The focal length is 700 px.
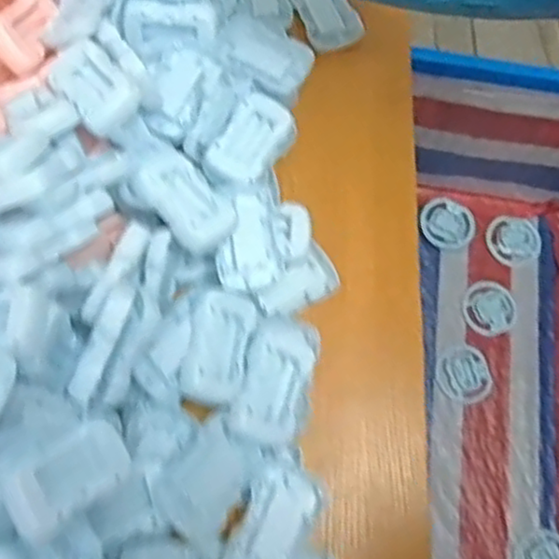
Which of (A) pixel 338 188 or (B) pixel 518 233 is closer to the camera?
(A) pixel 338 188

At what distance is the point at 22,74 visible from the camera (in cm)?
57.0

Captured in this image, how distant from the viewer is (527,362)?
142.7cm

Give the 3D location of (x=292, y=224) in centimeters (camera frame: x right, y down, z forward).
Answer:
(1.1, -4.8, 60.2)

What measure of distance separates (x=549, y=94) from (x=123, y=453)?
969 mm

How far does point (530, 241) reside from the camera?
1.492 meters

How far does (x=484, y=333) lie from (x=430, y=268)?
0.162 metres

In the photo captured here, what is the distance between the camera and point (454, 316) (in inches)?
56.05

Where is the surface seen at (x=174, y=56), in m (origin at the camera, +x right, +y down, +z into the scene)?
(-0.098, -0.208, 0.631)

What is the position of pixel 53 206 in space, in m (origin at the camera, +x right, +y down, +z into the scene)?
(-0.158, -0.051, 0.478)

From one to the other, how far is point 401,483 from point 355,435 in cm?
5.1

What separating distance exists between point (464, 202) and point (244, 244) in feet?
3.502

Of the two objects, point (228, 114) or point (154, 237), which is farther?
point (228, 114)

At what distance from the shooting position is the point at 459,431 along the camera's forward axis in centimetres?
136.4

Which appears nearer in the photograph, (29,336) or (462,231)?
(29,336)

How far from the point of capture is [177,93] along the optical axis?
0.624m

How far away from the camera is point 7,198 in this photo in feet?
1.554

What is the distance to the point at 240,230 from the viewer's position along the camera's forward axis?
0.579 metres

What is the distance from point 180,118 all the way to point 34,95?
0.127m

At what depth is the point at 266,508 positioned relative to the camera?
0.540 m

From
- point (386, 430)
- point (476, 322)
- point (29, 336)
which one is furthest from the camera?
point (476, 322)

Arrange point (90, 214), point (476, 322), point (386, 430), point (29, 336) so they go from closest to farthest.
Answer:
1. point (29, 336)
2. point (90, 214)
3. point (386, 430)
4. point (476, 322)

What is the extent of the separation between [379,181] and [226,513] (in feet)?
1.038
